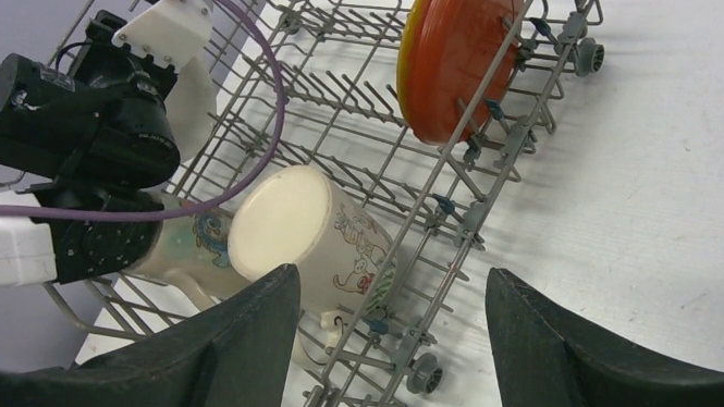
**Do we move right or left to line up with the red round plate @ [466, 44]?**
Hmm, right.

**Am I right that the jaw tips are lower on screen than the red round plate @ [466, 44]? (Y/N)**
Y.

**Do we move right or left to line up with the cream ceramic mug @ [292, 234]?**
Hmm, left.

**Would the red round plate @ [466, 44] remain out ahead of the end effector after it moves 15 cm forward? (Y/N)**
Y.

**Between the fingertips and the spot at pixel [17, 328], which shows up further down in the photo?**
In the photo, the spot at pixel [17, 328] appears further down.

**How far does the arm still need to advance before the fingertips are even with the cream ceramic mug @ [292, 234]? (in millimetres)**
I'd say 135 mm.

